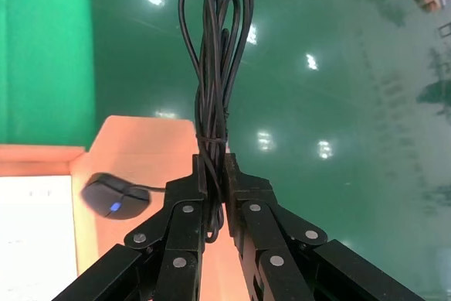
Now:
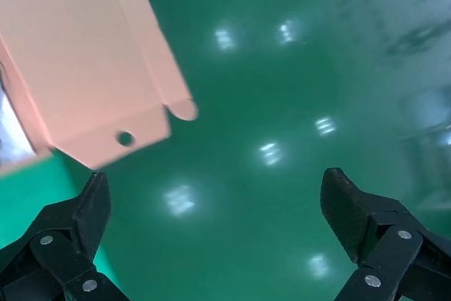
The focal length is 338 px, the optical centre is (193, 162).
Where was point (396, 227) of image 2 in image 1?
on the gripper
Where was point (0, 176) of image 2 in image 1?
out of view
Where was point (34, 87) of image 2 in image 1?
hidden
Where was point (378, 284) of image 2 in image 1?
on the gripper
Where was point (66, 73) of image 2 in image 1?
hidden
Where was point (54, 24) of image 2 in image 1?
hidden
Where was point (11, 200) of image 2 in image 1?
out of view
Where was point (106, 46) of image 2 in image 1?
hidden
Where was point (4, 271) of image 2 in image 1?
on the gripper
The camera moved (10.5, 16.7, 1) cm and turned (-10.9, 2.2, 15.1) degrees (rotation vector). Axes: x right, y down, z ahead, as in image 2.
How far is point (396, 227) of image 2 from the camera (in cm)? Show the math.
In image 1: it moves with the camera, so can't triangulate
Depth ≈ 10.1 cm
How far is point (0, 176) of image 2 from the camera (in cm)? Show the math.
In image 1: out of view, so can't triangulate
Depth ≈ 40.1 cm
